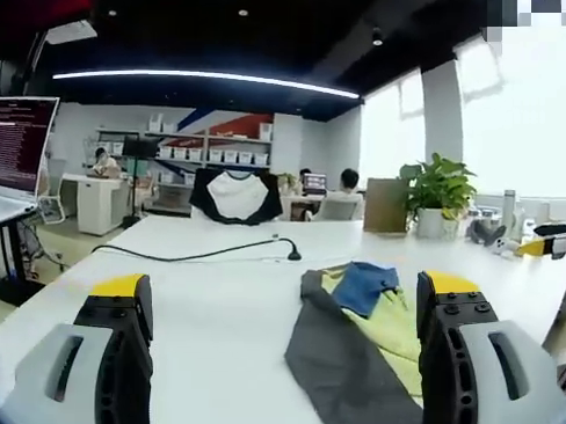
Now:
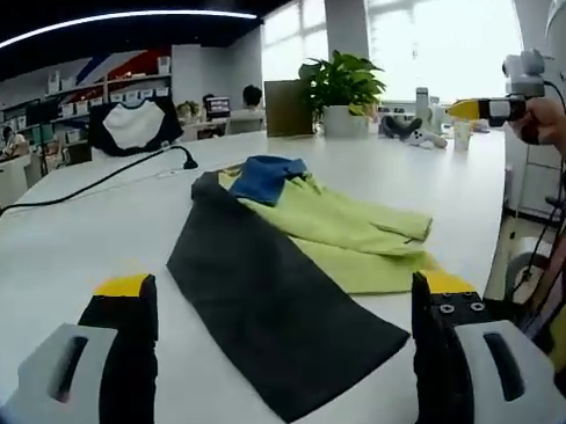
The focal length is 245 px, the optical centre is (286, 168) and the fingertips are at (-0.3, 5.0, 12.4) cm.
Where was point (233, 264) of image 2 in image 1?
[334, 363]
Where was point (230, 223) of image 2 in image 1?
[333, 329]
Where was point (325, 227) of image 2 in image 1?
[408, 344]
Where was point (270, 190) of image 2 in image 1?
[367, 302]
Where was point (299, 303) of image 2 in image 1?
[380, 397]
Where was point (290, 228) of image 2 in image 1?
[380, 341]
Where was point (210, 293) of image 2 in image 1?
[316, 382]
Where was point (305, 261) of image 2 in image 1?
[389, 370]
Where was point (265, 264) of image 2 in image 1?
[359, 368]
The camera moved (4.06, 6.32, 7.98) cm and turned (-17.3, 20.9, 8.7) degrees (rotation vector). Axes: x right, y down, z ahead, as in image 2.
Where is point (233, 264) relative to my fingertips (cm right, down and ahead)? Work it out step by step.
In image 1: (334, 363)
Lens distortion: too large to triangulate
Depth by eye ≈ 19.1 cm
Right of the camera ≈ -4.5 cm
Down from the camera ≈ 8.1 cm
From the fingertips = (right, down, depth) - fingertips = (-4.5, 8.1, 19.1) - (-0.3, 5.0, 12.4) = (-4.2, 3.1, 6.7) cm
Between the fingers? no
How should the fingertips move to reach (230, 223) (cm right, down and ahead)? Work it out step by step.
In image 1: (333, 329)
Lens distortion: too large to triangulate
Depth by eye ≈ 26.0 cm
Right of the camera ≈ -6.2 cm
Down from the camera ≈ 6.0 cm
From the fingertips = (right, down, depth) - fingertips = (-6.2, 6.0, 26.0) - (-0.3, 5.0, 12.4) = (-5.9, 1.0, 13.6) cm
Between the fingers? no
